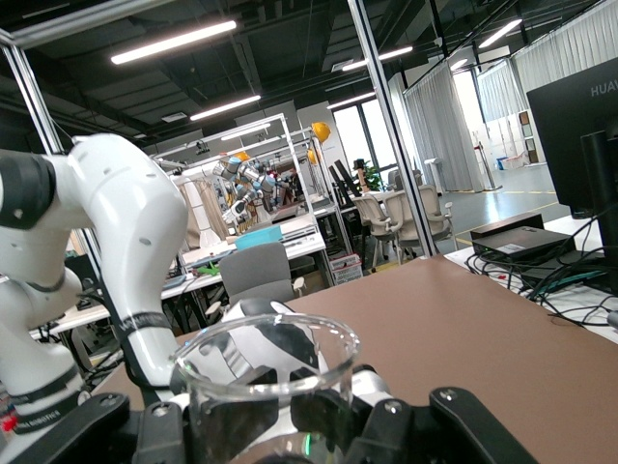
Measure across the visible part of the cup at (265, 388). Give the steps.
Physical span ≈ 4.6 cm
Edges: (187, 388), (351, 388)
Apparent span = 351 - 187 = 164 px
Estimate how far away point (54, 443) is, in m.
0.09
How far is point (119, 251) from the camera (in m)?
0.42
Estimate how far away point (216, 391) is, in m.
0.10
